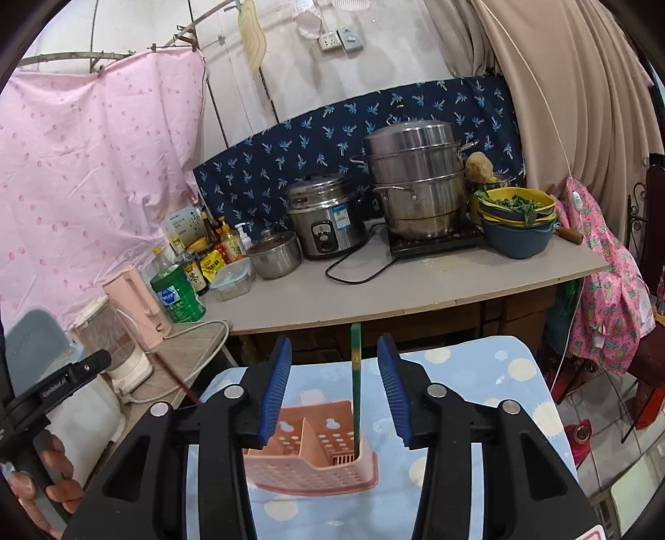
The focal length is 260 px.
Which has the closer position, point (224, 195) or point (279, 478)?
point (279, 478)

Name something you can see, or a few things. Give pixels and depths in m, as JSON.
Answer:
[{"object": "caddy", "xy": [316, 452], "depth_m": 0.259}]

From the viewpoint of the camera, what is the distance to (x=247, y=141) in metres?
0.941

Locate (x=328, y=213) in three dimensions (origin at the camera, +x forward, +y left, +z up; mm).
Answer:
(778, 17, 203)

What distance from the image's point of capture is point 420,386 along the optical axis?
78mm

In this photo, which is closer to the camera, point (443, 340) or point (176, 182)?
point (443, 340)

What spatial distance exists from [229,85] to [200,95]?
6.13 inches

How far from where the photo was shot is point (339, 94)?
0.889 m

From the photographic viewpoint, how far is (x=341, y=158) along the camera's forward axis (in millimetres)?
935

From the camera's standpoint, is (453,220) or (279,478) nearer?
(279,478)

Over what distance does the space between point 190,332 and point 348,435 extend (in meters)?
0.560

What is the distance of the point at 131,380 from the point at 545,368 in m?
1.398

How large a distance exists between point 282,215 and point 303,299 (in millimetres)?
587

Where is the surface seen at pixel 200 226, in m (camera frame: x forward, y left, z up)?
(1.090, 0.631, 0.250)

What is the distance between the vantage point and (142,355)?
53.5 centimetres

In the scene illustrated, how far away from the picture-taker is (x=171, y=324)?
0.696 metres

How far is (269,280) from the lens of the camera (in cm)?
86.6

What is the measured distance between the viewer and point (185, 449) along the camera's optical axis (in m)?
0.058
